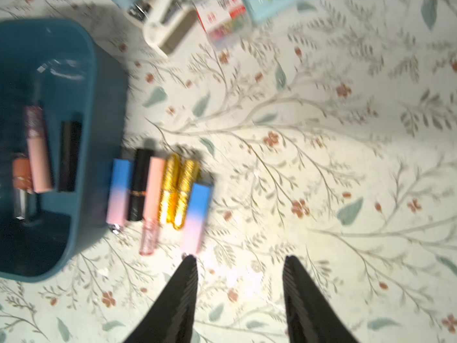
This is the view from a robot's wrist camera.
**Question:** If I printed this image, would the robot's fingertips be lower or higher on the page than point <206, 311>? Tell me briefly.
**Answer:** In the image, the robot's fingertips appear higher than point <206, 311>.

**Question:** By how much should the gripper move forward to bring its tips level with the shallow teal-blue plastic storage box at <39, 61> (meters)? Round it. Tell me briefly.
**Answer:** Roughly 0.23 metres.

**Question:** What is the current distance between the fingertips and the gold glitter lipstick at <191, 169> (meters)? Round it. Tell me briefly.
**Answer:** The gap is 0.16 metres.

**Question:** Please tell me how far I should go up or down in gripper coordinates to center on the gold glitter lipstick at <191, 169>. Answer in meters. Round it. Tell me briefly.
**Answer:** You'd move 0.04 metres down.

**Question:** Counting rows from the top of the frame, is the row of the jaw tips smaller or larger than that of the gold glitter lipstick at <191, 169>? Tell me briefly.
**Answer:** The row number is larger for the jaw tips.

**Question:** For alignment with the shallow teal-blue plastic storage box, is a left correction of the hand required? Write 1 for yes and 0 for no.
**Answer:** 1

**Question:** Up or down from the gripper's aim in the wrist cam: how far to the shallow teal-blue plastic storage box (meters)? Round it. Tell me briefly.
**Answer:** Roughly 0.05 metres up.

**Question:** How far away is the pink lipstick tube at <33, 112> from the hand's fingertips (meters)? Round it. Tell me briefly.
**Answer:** roughly 0.34 metres

